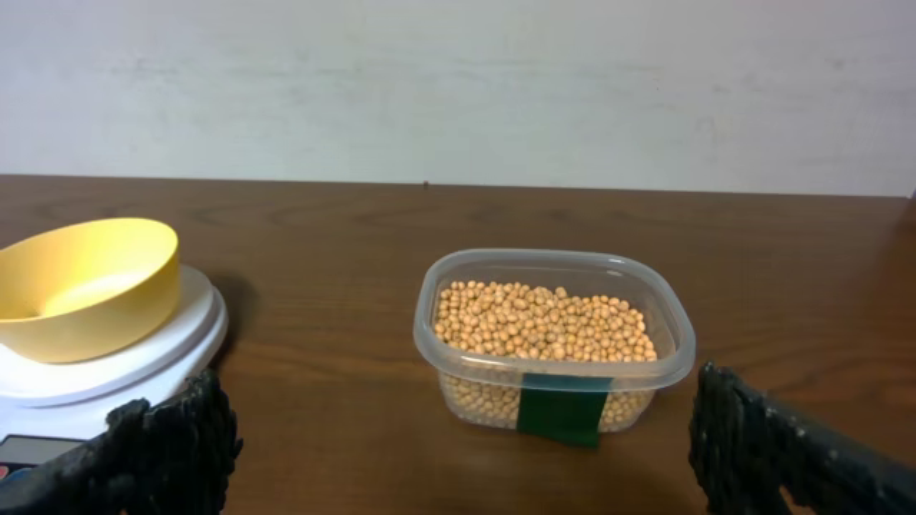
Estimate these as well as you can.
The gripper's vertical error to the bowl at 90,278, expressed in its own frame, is 8 cm down.
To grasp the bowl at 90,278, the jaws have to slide left.
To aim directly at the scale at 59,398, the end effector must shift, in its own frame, down.
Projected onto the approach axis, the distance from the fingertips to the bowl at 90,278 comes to 23 cm.
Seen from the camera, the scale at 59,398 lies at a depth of 27 cm.
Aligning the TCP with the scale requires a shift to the left.
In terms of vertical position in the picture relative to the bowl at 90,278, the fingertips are further down.
